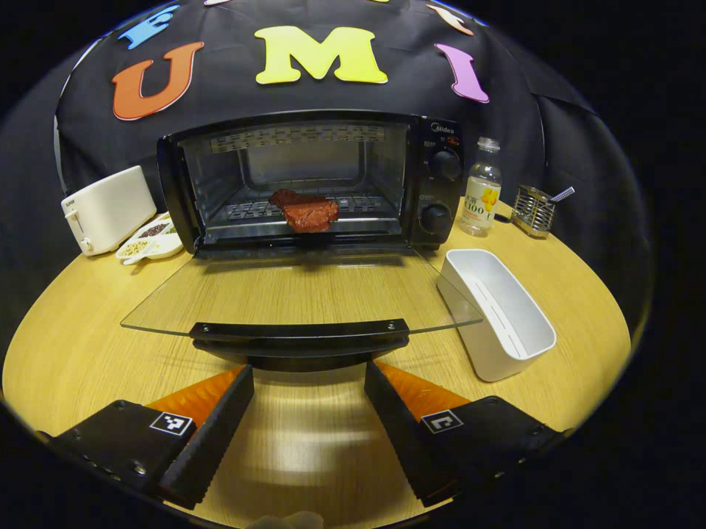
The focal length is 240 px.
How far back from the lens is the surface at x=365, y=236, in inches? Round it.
11 inches
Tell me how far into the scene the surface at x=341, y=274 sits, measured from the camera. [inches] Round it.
10 inches
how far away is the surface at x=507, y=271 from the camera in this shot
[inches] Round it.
8 inches
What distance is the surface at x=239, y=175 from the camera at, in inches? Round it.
14 inches
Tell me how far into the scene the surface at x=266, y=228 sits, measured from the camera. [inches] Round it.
10 inches
